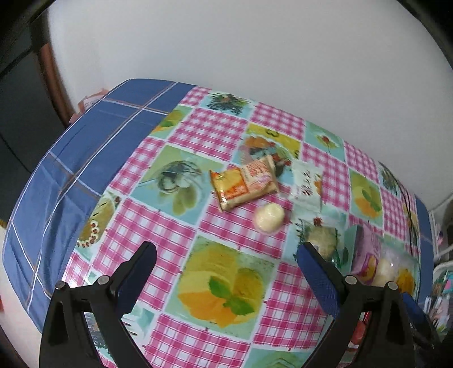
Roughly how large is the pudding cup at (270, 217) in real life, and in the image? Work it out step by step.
Actual size ≈ 4.5 cm
Opposite edges: (253, 214), (284, 221)
Size in pixels = √((284 - 253)² + (221 - 214)²) = 32 px
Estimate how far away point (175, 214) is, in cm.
23.8
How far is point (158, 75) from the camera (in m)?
0.416
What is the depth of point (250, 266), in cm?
21.6
